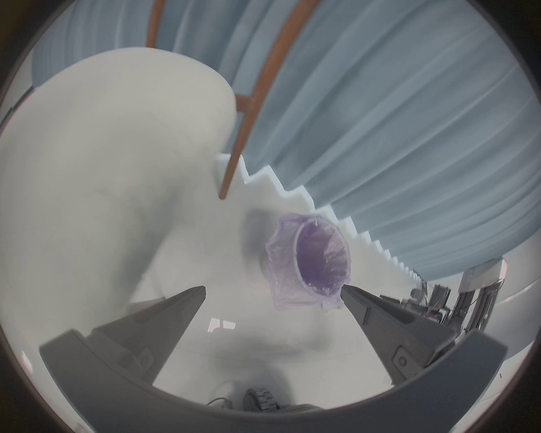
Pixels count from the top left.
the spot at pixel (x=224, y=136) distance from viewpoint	13.9 cm
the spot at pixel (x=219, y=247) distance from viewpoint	49.2 cm
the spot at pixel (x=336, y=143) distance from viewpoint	43.2 cm
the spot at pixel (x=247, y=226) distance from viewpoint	57.0 cm
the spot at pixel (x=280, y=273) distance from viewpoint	34.6 cm
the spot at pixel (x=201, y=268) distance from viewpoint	43.8 cm
